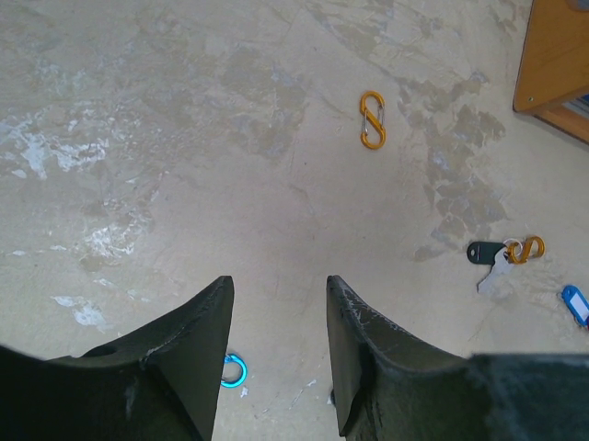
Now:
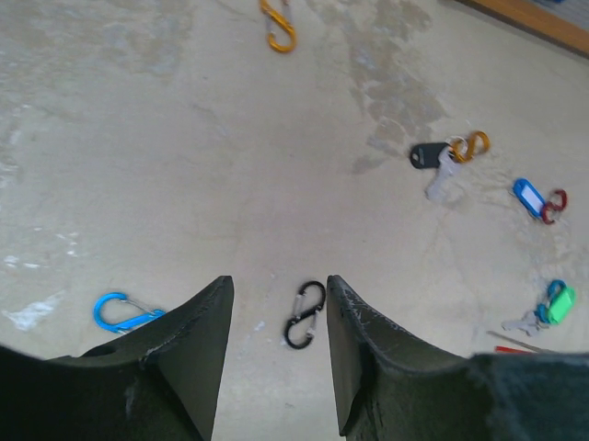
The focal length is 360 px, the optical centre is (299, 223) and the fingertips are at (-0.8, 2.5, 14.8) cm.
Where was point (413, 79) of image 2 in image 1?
[481, 182]
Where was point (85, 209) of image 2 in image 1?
[192, 260]
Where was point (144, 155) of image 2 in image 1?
[246, 222]
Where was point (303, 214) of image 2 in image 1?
[365, 290]
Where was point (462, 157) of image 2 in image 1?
[516, 259]
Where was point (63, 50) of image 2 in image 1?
[202, 132]
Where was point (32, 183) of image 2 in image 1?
[159, 233]
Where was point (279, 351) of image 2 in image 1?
[324, 409]
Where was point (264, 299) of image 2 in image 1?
[320, 360]
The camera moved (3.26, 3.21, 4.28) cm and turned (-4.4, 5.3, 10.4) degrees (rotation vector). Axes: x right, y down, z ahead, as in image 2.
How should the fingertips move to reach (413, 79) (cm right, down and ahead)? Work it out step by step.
Match in image 1: (481, 182)
Lens distortion: small
Corrected for the turn = (481, 182) rotated by (4.4, -5.3, -10.4) degrees = (431, 127)
Shift in y = 127 − 79 = 48 px
Pixels from centre = 127 − 223 = -96 px
Depth = (focal length × move down − pixels from centre × move ahead) ÷ shift = (360 × 3.21 − (-96) × 4.28) ÷ 48 = (1155.6 − (-410.88)) ÷ 48 = 1566.48 ÷ 48 = 32.6 cm
Right of the camera ≈ 10.5 cm
Down from the camera ≈ -13.3 cm
From the fingertips = (right, down, depth) − fingertips = (10.5, -13.3, 32.6) − (-0.8, 2.5, 14.8) = (11.3, -15.8, 17.8) cm
Would closing now pinch that exact spot? no
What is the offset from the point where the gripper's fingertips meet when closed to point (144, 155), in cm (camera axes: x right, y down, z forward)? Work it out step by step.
Match in image 1: (246, 222)
Lens distortion: small
Corrected for the turn = (246, 222) rotated by (4.4, -5.3, -10.4) degrees = (210, 207)
Shift in x = 210 − 144 = 66 px
Pixels from centre = 210 − 299 = -89 px
Depth = (focal length × move right − pixels from centre × move ahead) ÷ shift = (360 × 3.26 − (-89) × 4.28) ÷ 66 = (1173.6 − (-380.92)) ÷ 66 = 1554.52 ÷ 66 = 23.6 cm
Right of the camera = (x − centre x) × depth ÷ focal length = (144 − 299) × 23.6 ÷ 360 = -10.2 cm
Down from the camera = (y − centre y) × depth ÷ focal length = (155 − 223) × 23.6 ÷ 360 = -4.5 cm
From the fingertips = (right, down, depth) − fingertips = (-10.2, -4.5, 23.6) − (-0.8, 2.5, 14.8) = (-9.4, -7.0, 8.8) cm
Would closing now pinch that exact spot? no
